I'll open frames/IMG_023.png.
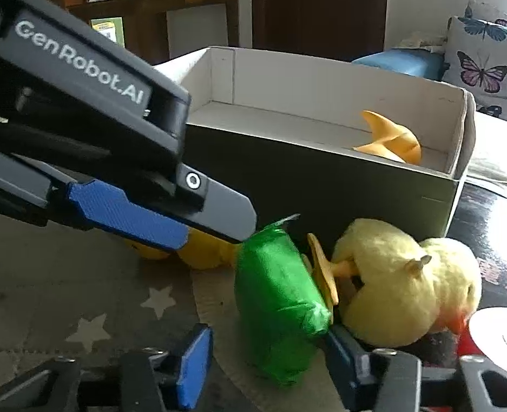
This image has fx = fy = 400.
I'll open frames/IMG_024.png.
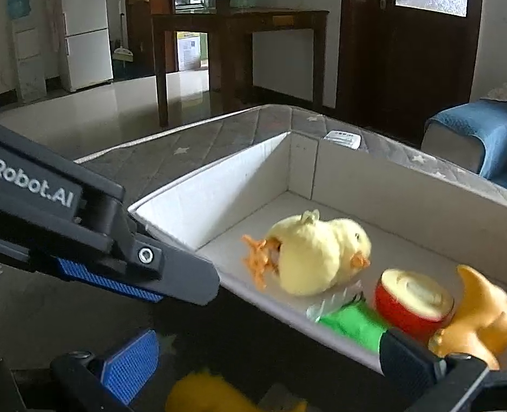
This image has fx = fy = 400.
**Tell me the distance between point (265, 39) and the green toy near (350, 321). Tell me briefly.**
~276.5 centimeters

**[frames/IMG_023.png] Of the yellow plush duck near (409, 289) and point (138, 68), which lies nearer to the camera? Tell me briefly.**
Point (138, 68) is closest.

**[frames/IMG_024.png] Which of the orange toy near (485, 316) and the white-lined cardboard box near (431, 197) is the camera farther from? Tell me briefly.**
The white-lined cardboard box is the more distant one.

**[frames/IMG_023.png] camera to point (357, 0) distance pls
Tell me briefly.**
Roughly 203.4 centimeters from the viewpoint.

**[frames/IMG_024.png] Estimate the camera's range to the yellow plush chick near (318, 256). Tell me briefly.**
Roughly 26.0 centimeters.

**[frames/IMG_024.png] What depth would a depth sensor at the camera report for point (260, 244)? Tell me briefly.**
Point (260, 244) sits about 27.2 centimeters away.

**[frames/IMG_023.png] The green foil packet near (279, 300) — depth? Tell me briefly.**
The camera is 14.8 centimeters from the green foil packet near (279, 300).

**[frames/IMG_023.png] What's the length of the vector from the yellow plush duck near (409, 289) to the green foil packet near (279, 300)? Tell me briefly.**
About 5.6 centimeters, straight-line.

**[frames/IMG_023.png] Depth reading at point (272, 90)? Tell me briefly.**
About 41.4 centimeters from the camera.

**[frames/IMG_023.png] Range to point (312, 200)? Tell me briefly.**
I'd estimate 22.8 centimeters.

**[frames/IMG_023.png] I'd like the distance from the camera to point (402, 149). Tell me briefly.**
Approximately 26.1 centimeters.

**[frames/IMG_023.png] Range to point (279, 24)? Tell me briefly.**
It's roughly 238.4 centimeters from the lens.

